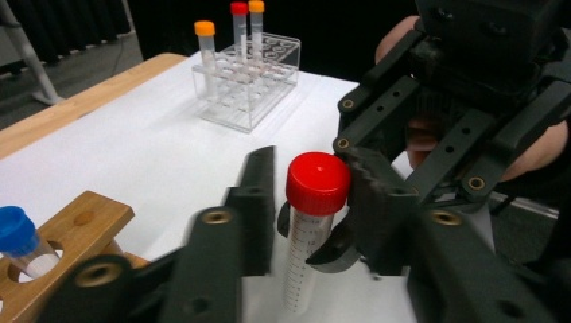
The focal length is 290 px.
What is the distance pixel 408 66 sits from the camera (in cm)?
14.8

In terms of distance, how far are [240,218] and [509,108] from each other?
0.113 metres

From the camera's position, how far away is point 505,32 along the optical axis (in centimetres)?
10.1

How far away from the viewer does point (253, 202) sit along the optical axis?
0.248ft

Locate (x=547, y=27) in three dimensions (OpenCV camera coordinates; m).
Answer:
(0.089, -0.045, 0.098)

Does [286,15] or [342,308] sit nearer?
[342,308]

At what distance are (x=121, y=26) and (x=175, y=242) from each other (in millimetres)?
2593

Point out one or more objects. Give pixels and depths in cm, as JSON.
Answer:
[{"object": "red screw cap", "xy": [318, 183], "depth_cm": 8.6}]

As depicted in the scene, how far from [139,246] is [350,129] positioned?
0.694 ft

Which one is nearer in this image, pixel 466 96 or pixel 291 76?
pixel 466 96

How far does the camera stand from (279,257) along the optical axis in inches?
9.70

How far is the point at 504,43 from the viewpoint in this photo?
105mm

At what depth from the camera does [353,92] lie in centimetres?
14.4

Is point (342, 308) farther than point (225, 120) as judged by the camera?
No

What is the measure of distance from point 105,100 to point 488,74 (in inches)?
20.01

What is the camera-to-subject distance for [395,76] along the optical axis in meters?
0.146

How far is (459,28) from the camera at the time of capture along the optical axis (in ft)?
0.374

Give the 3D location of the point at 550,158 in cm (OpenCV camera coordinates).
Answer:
(14.4, -0.2, 15.7)
